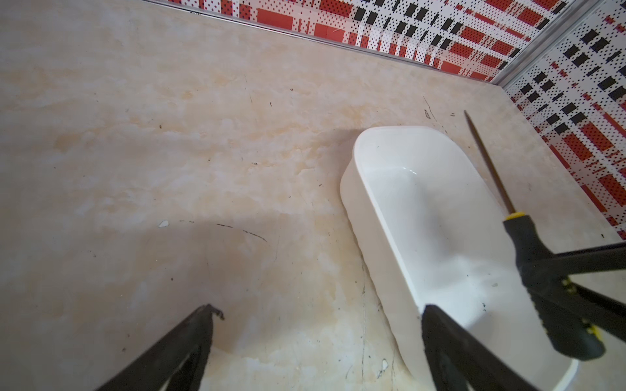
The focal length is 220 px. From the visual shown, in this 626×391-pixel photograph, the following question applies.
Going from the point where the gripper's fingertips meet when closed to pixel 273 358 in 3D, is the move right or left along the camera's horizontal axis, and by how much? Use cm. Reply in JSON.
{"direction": "left", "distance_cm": 3.1}

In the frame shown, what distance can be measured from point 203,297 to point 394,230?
0.203m

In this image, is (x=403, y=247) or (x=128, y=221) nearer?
(x=128, y=221)

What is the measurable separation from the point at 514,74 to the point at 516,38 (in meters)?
0.104

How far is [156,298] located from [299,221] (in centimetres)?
13.1

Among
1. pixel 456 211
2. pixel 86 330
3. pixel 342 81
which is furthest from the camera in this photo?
pixel 342 81

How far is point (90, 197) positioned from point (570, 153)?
90.4 centimetres

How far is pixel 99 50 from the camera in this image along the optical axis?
10.28 inches

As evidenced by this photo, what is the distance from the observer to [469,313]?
23.3 centimetres

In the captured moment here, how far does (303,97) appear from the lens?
0.333 m

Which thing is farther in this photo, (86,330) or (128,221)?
(128,221)

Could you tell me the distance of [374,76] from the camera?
43.7 centimetres

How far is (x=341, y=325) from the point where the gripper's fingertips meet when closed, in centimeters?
11.9

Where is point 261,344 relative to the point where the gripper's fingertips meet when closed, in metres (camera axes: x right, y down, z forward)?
(-0.041, 0.059, 0.077)

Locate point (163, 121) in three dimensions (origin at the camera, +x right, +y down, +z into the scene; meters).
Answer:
(-0.166, -0.073, 0.239)

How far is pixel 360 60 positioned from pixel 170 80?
352mm

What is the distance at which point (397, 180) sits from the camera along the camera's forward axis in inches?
11.66

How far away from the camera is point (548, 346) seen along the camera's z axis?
18.3cm

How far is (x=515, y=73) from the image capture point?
0.622 metres

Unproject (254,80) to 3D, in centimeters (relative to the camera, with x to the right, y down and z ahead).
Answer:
(-8.8, -15.4, 31.9)

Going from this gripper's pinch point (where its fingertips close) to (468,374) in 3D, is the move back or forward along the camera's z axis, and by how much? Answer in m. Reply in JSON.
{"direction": "back", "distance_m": 0.028}

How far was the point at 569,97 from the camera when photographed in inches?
21.06

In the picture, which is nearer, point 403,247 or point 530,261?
point 530,261

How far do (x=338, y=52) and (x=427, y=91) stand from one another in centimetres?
21.0

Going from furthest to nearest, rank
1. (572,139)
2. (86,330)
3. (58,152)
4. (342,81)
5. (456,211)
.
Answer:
(572,139)
(342,81)
(456,211)
(58,152)
(86,330)

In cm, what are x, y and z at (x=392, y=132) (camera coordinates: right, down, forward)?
(9.0, -6.7, 25.5)

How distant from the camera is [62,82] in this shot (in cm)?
22.6
